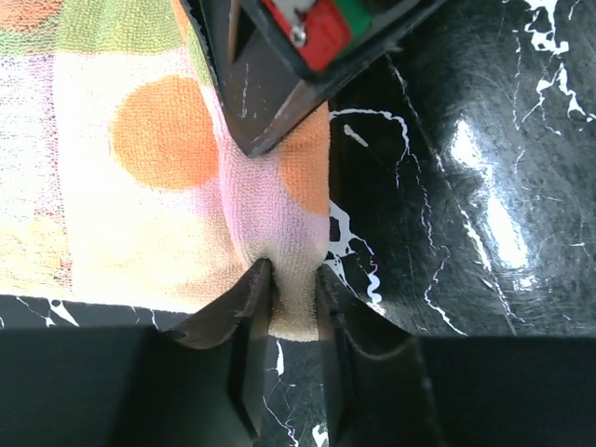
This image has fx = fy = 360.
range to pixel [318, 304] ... 0.125 meters
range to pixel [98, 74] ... 0.135 meters
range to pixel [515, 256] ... 0.131 meters
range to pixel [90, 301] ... 0.164 meters
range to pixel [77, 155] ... 0.146 meters
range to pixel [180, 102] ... 0.133 meters
